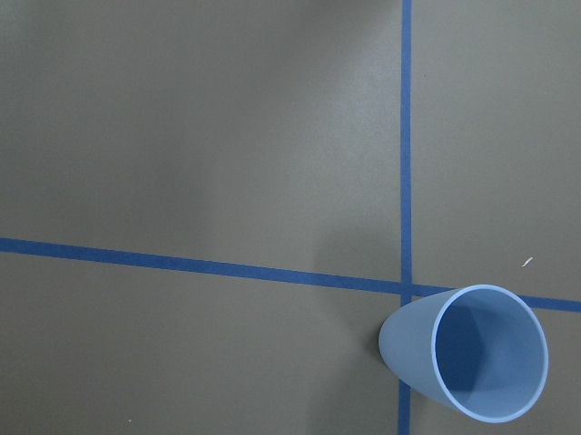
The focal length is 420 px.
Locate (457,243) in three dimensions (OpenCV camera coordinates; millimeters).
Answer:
(149, 21, 379)

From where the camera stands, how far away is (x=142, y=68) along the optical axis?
36.0 centimetres

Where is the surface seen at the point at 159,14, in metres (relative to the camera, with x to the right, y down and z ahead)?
(-0.117, -0.182, 0.374)

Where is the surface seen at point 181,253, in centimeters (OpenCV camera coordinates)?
(-8.6, 2.6, 33.2)

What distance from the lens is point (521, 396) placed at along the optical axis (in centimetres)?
26.2

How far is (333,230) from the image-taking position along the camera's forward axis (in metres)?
0.360

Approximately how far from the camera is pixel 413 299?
14.18 inches

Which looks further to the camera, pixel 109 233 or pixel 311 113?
pixel 311 113

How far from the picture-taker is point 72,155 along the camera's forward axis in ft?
1.092

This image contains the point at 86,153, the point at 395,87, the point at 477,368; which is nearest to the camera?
the point at 477,368

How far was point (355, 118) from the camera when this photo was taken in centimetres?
38.7

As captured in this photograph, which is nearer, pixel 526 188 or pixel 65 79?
pixel 65 79

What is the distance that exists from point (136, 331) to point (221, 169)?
0.143 metres

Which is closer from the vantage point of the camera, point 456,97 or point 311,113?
point 311,113

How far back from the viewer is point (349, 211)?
0.366 metres

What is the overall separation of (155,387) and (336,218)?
193mm

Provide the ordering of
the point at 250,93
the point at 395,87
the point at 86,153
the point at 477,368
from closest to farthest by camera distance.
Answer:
the point at 477,368 < the point at 86,153 < the point at 250,93 < the point at 395,87

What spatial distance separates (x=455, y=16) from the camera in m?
0.435

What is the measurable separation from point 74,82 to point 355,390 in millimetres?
337

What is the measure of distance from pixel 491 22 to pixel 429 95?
0.122 m

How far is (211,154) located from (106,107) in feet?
0.306

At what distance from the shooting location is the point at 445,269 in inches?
14.63

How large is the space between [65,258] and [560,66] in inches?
20.12
